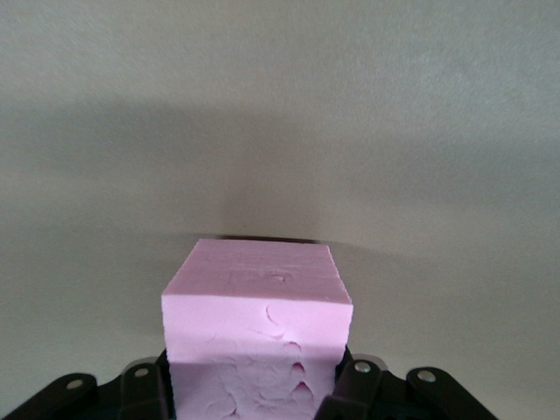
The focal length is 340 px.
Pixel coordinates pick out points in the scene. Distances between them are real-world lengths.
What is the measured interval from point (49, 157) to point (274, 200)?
0.115 meters

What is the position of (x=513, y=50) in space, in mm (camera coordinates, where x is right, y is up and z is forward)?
(102, 71, 148)

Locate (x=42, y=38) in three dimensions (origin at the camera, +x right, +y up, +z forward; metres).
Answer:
(-0.109, 0.079, 0.153)

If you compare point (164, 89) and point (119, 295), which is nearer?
point (164, 89)

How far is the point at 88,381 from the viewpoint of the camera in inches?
4.16

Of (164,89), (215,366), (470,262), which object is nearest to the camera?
(215,366)

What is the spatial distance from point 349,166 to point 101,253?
0.139m

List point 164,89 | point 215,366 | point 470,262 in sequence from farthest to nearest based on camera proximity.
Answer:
point 470,262 > point 164,89 > point 215,366

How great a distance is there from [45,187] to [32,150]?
0.020 m

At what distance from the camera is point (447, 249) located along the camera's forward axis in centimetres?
17.7

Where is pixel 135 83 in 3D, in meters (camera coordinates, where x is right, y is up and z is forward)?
(-0.069, 0.060, 0.157)

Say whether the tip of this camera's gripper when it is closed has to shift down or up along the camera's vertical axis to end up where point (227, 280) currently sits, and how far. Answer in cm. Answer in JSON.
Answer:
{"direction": "up", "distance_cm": 3.6}

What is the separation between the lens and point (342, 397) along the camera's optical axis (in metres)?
0.094

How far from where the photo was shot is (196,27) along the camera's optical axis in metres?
0.150

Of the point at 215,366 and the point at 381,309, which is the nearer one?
the point at 215,366

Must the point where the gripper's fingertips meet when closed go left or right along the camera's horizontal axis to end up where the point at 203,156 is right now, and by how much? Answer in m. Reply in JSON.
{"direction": "left", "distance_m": 0.028}

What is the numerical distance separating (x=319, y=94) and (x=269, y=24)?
0.037 m

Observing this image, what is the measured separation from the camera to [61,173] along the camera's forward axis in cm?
17.1

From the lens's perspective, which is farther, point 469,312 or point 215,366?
point 469,312

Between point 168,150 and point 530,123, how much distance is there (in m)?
0.173

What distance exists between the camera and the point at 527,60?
14.9 centimetres

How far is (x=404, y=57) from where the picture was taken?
0.493 feet

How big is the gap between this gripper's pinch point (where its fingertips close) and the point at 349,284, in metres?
0.055

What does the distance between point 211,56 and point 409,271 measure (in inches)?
5.76

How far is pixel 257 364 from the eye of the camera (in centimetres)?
11.3

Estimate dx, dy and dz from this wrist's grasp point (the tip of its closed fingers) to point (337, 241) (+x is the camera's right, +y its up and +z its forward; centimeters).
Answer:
(4.0, 4.4, 1.3)

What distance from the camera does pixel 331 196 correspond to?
6.69 inches
